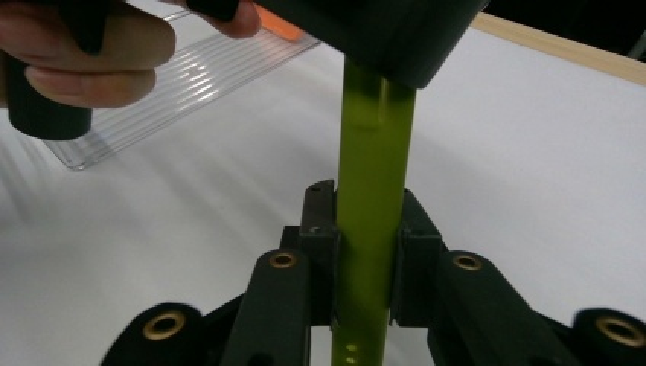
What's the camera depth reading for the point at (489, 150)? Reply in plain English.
23.3 centimeters or so.
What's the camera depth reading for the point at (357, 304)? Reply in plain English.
8.4 centimeters or so.
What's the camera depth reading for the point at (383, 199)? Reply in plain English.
7.6 centimeters or so.
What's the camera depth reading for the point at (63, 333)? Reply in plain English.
16.3 centimeters or so.
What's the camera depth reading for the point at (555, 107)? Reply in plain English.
26.1 centimeters or so.
